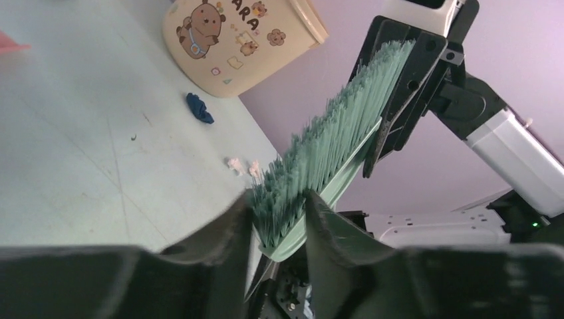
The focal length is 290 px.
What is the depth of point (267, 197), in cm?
12.8
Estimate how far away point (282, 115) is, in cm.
73.3
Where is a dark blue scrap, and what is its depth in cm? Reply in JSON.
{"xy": [196, 104], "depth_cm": 48.5}
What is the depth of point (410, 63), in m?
0.22
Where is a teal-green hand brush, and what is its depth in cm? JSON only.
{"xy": [318, 165], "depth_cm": 14.5}
